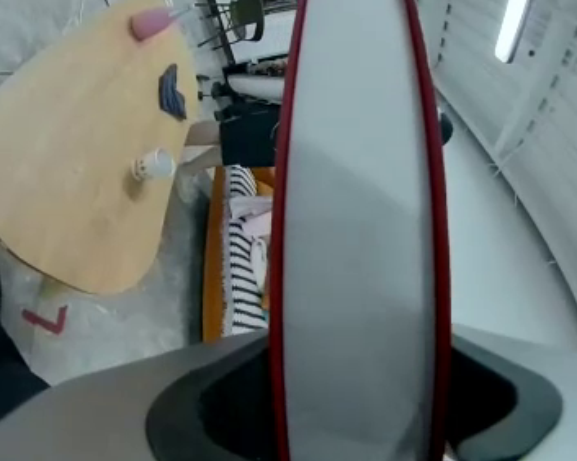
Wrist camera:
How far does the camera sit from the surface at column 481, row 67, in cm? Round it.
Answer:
Approximately 178 cm.
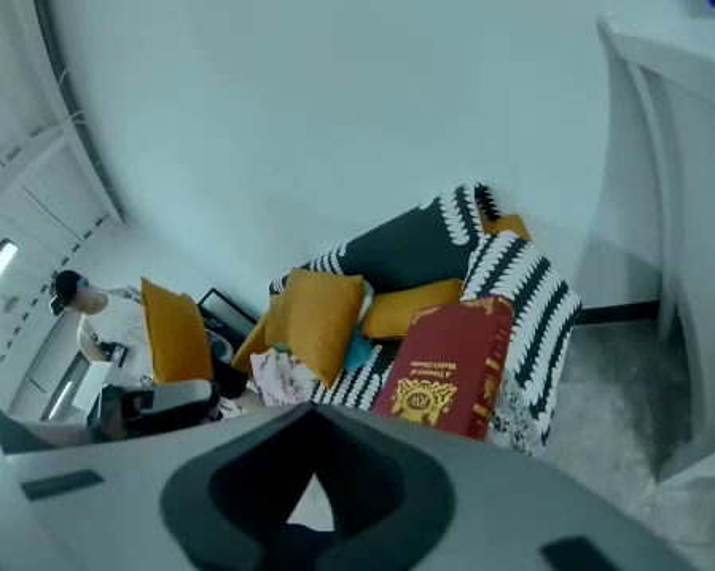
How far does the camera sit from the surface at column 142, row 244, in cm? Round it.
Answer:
Approximately 244 cm.
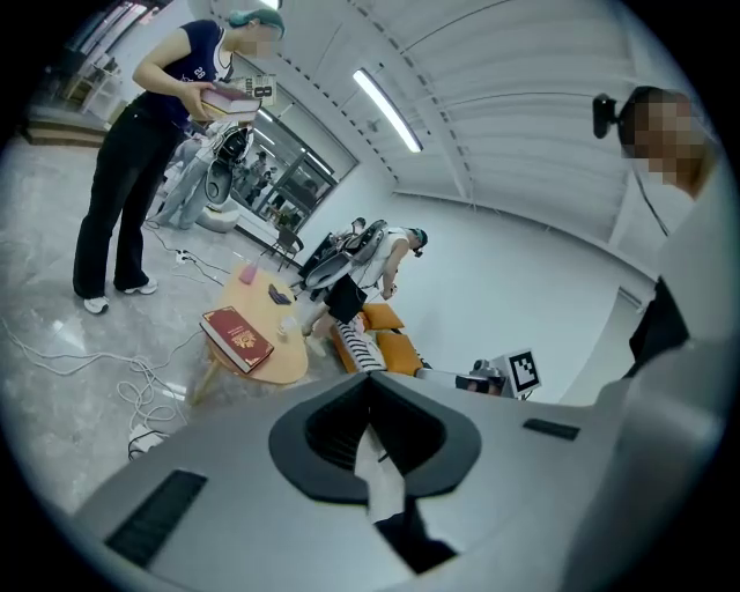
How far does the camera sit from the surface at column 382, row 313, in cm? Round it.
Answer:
Approximately 205 cm.
